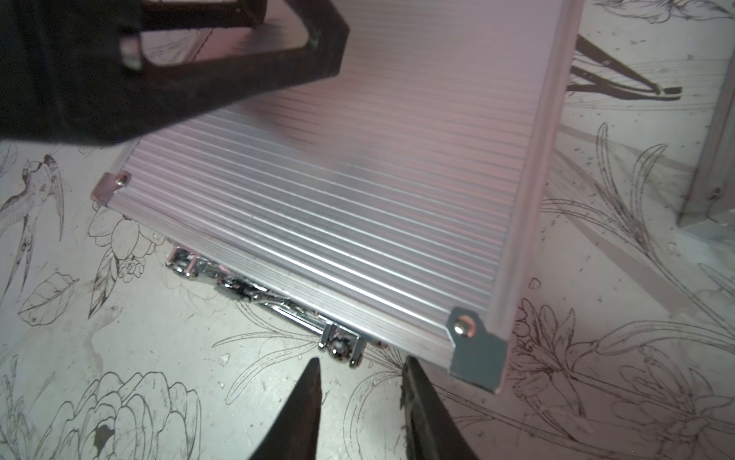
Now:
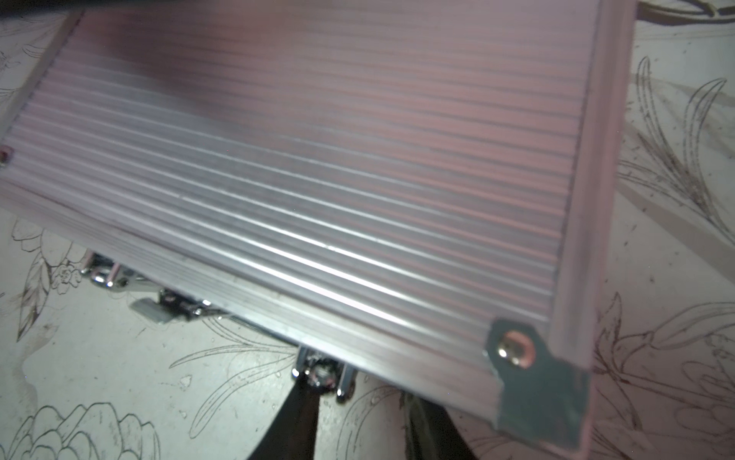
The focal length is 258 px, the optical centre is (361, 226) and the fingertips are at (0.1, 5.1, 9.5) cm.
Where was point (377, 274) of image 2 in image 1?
[382, 276]
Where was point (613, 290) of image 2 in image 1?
[569, 306]
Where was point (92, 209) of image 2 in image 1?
[188, 220]
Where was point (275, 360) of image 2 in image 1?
[298, 345]
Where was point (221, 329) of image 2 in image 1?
[255, 318]
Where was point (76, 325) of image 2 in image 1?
[137, 308]
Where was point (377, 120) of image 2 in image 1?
[389, 169]
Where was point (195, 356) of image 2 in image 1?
[233, 338]
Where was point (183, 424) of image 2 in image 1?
[220, 392]
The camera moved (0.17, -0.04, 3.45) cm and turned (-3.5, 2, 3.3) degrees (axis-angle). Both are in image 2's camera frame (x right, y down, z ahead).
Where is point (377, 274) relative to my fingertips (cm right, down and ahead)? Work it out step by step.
In image 1: (382, 276)
Lens distortion: small, but non-square pixels can throw off triangulation
Depth by eye ≈ 6.1 cm
Right of the camera = (x − centre x) × depth ÷ focal length = (377 − 361) × 6.1 ÷ 258 = 0.4 cm
Down from the camera = (y − centre y) × depth ÷ focal length = (274 − 226) × 6.1 ÷ 258 = 1.1 cm
Offset = (right, down, depth) − fingertips = (0.4, 1.1, 6.1) − (0.1, 5.1, 9.5) = (0.3, -4.0, -3.4) cm
If I closed now, would that point be between the fingertips? no
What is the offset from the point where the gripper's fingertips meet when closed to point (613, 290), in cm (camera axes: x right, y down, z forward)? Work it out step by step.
In image 1: (569, 306)
Lens distortion: small
Corrected for the turn = (569, 306) rotated by (3.5, -2, -3.3) degrees = (555, 276)
Shift in x = 555 − 613 = -58 px
Pixels from centre = 555 − 361 = 194 px
Depth = (focal length × move right − pixels from centre × move ahead) ÷ shift = (258 × 0.17 − 194 × 3.45) ÷ (-58) = (43.86 − 669.3) ÷ (-58) = -625.44 ÷ (-58) = 10.8 cm
Right of the camera ≈ 10.6 cm
Down from the camera ≈ 2.5 cm
Offset = (right, down, depth) − fingertips = (10.6, 2.5, 10.8) − (0.1, 5.1, 9.5) = (10.5, -2.6, 1.3) cm
If I closed now, would that point be between the fingertips? no
